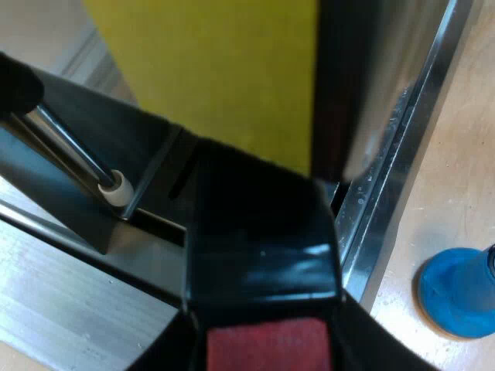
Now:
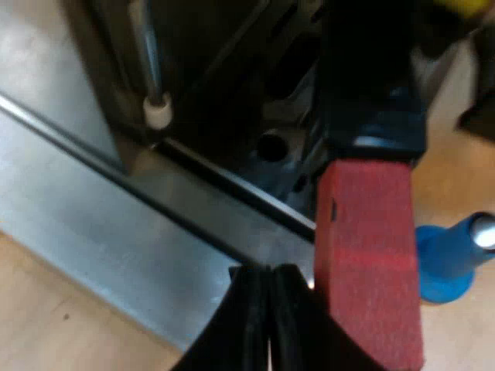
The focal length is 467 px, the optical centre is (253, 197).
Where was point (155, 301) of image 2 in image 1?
out of view
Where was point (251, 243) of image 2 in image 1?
hidden
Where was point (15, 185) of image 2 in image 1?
out of view
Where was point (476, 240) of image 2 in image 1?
out of view
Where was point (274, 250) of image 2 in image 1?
hidden
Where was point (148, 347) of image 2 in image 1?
out of view
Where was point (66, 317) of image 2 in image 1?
out of view
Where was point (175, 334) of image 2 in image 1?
out of view
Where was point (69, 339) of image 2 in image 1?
out of view
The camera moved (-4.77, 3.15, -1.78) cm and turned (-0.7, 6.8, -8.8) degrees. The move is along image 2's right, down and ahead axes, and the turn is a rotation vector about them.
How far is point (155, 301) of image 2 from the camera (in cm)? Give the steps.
In image 1: out of view, so can't triangulate
Estimated depth ≈ 23.0 cm
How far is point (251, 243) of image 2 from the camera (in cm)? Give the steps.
In image 1: hidden, so can't triangulate
Estimated depth ≈ 24.4 cm
